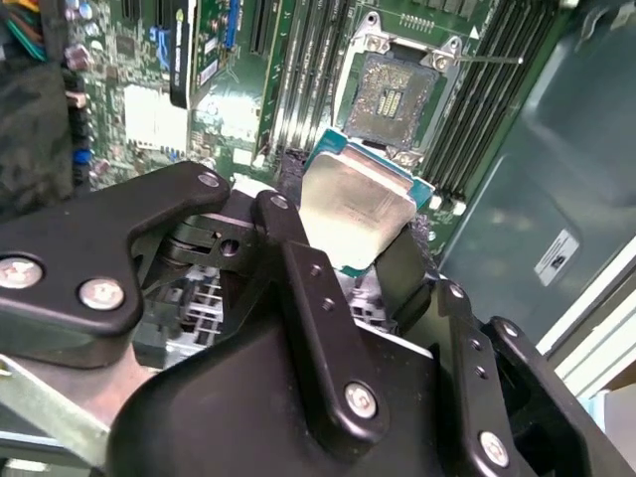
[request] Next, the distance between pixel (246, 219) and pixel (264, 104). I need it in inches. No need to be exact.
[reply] 6
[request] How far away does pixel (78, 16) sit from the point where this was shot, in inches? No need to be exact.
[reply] 10
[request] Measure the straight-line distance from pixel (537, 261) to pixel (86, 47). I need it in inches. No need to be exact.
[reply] 13
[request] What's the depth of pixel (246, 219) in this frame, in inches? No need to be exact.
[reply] 4
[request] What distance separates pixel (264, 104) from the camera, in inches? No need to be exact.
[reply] 10
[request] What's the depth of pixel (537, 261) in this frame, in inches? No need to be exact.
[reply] 9
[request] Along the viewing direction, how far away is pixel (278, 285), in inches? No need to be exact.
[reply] 3
